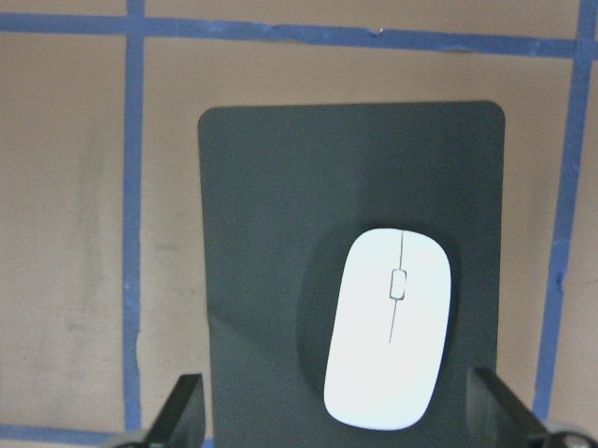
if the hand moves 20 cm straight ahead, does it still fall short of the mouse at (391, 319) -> nope
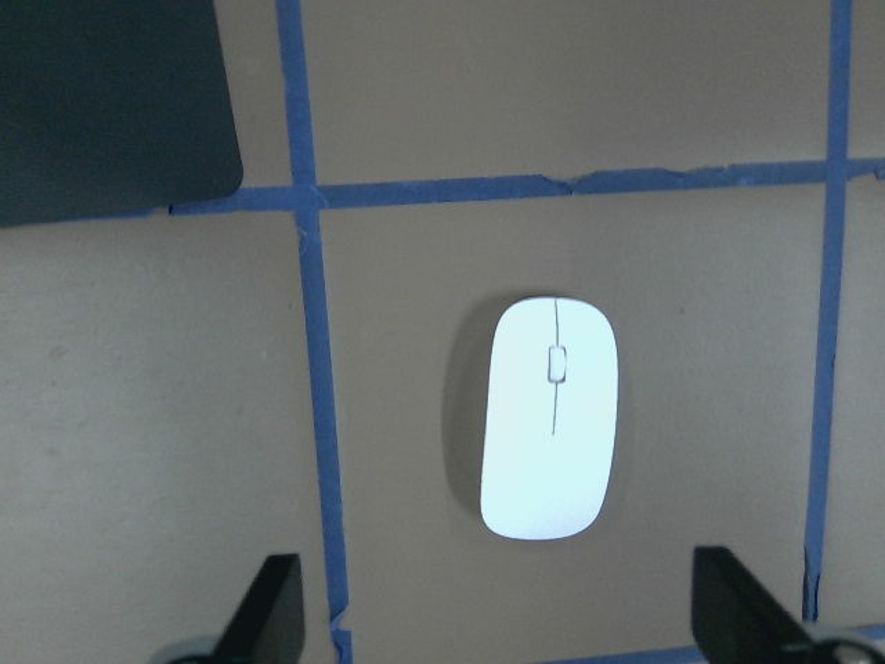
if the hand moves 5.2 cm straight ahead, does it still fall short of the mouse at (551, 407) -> yep
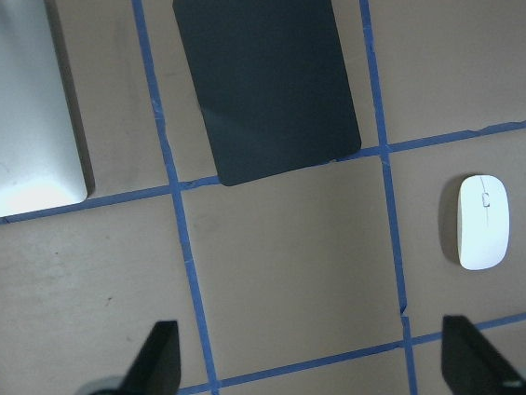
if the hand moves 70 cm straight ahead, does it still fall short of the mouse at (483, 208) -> nope
